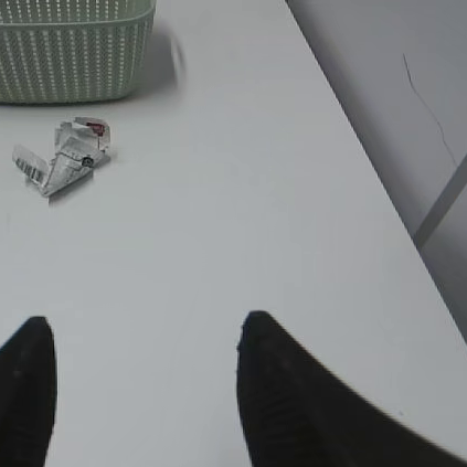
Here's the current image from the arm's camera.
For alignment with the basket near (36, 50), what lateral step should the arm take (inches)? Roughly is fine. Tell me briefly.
3 inches to the left, more or less.

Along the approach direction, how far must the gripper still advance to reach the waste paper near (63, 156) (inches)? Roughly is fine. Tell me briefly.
About 13 inches.

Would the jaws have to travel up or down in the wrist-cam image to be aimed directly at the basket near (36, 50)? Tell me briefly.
The gripper should go up.

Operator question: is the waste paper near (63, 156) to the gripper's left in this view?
Yes.

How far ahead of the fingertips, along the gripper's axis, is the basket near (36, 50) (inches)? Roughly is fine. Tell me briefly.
It's 15 inches.

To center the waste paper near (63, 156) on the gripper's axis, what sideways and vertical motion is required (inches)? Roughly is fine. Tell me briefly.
Go 3 inches to the left and 2 inches down.

